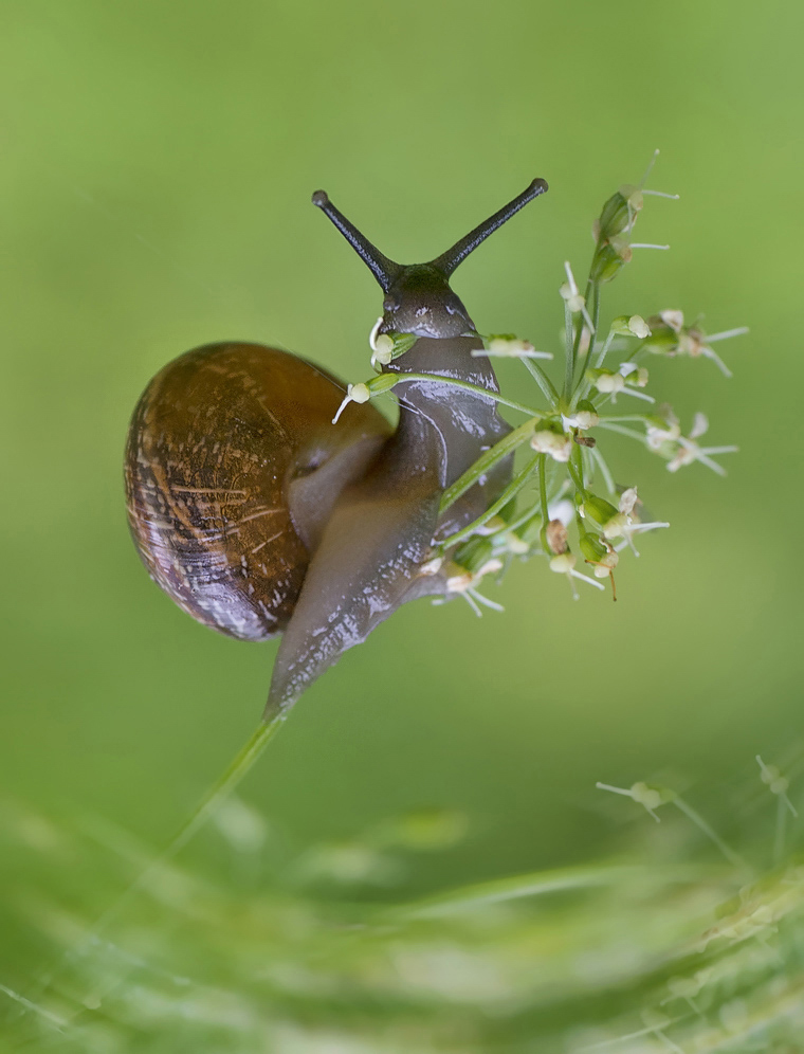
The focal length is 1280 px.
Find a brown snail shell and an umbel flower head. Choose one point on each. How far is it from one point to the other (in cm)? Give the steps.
Brown snail shell: pixel (239, 478), depth ≈ 7.7 cm
Umbel flower head: pixel (570, 425), depth ≈ 7.2 cm
Gap in the image plane ≈ 2.0 cm
Depth gap = 7.7 - 7.2 = 0.5 cm
Straight-line distance = √(gap in the image plane² + depth gap²) = √(2.0² + 0.5²) = 2.1 cm
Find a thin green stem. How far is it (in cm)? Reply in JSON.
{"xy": [177, 840], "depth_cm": 8.9}
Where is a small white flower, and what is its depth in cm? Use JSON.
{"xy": [696, 450], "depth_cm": 7.7}
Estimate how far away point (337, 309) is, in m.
0.095
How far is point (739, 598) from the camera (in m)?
0.102
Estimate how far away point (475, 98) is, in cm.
9.1
